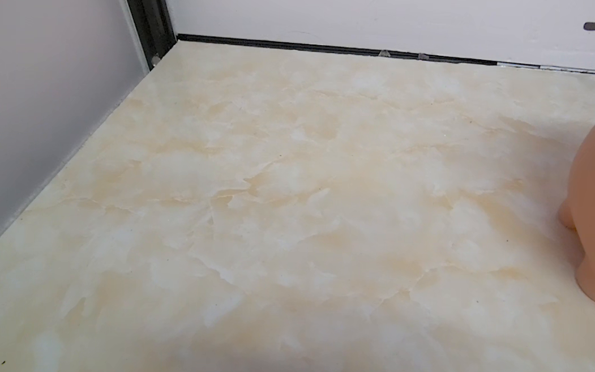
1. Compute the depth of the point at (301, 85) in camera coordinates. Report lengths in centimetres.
35 centimetres.
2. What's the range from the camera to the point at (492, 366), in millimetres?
176 millimetres.
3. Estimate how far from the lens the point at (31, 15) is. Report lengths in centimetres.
32 centimetres.
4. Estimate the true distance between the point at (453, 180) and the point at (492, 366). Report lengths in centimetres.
12 centimetres.
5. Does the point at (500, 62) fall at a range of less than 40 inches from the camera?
Yes.
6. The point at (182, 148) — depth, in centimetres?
29 centimetres.
